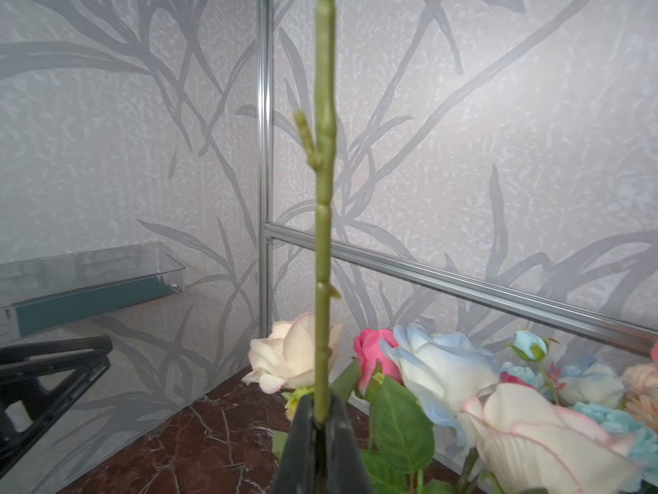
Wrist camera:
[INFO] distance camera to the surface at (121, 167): 53.2 centimetres.
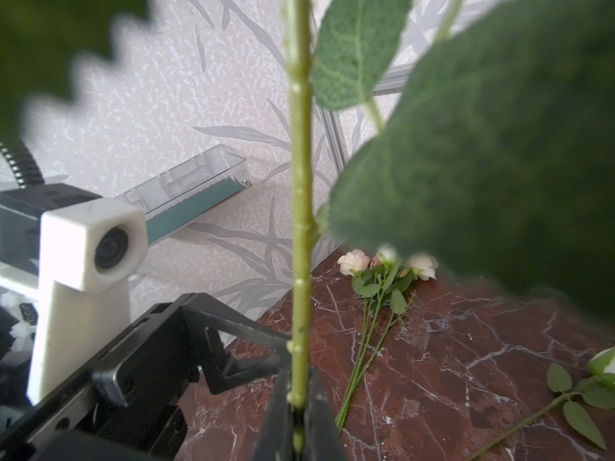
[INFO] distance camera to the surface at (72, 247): 9.5 centimetres.
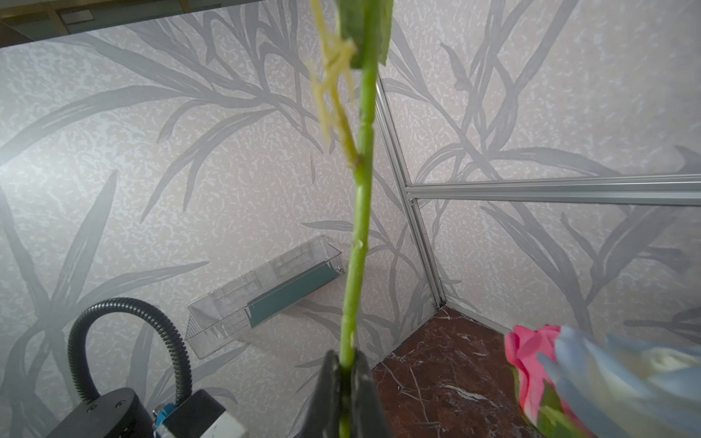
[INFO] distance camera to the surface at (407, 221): 81.2 centimetres.
